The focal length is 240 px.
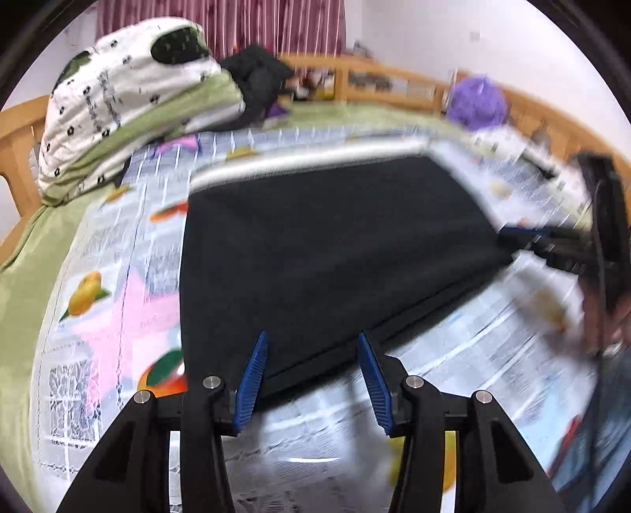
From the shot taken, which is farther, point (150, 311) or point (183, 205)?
point (183, 205)

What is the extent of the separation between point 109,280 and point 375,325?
27.3 centimetres

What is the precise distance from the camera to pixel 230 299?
16.1cm

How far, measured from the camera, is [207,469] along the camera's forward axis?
41mm

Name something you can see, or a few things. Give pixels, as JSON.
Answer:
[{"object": "bundled quilt", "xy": [126, 94]}, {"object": "green sheet", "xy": [24, 253]}]

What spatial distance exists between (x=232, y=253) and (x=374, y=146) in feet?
0.788

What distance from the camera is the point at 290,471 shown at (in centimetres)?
10.5

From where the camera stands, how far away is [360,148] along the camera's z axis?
0.946ft

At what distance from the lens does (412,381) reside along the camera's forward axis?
0.243ft

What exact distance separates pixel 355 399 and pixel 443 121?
1.410 m

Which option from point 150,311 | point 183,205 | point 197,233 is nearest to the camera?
point 150,311

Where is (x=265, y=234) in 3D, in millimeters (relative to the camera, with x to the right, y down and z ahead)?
(-39, -34, 203)

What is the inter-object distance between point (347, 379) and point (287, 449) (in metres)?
0.060

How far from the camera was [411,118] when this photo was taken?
0.863 metres

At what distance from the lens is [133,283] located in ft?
0.661

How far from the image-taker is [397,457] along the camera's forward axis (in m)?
0.108

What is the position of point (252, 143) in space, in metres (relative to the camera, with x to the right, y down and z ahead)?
(-0.127, -0.286, 0.464)

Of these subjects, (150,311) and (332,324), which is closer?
(332,324)
